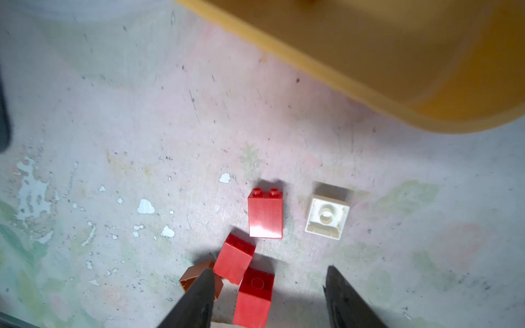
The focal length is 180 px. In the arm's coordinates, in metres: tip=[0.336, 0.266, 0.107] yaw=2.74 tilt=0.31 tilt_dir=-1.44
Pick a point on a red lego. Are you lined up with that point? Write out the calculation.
Red lego: at (265, 203)
Where the gripper would land: (278, 210)
Error right in the picture ≈ -0.012 m
Error up in the picture ≈ 0.007 m
Picture right, in the arm's axes = (cos(yaw), sin(yaw)) = (cos(2.74), sin(2.74)) = (-0.920, 0.391)
Picture up, in the arm's axes = (-sin(yaw), cos(yaw)) = (-0.391, -0.920)
Move = error right · picture right + error up · picture up = -0.012 · (-0.920, 0.391) + 0.007 · (-0.391, -0.920) = (0.008, -0.011) m
Target = tip + move = (0.336, 0.266) + (0.008, -0.011) = (0.344, 0.255) m
Distance to move = √(0.008² + (-0.011)²) = 0.014 m
Lined up (within 0.02 m)? 0.014 < 0.02, so yes
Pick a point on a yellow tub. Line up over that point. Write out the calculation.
Yellow tub: at (429, 59)
Where the gripper would land: (278, 210)
Error right in the picture ≈ 0.111 m
Error up in the picture ≈ 0.119 m
Picture right, in the arm's axes = (cos(yaw), sin(yaw)) = (cos(2.74), sin(2.74)) = (-0.920, 0.391)
Picture up, in the arm's axes = (-sin(yaw), cos(yaw)) = (-0.391, -0.920)
Move = error right · picture right + error up · picture up = 0.111 · (-0.920, 0.391) + 0.119 · (-0.391, -0.920) = (-0.149, -0.066) m
Target = tip + move = (0.336, 0.266) + (-0.149, -0.066) = (0.187, 0.200) m
Distance to move = √((-0.149)² + (-0.066)²) = 0.163 m
Lined up already (within 0.02 m)? 0.163 ≥ 0.02, so no
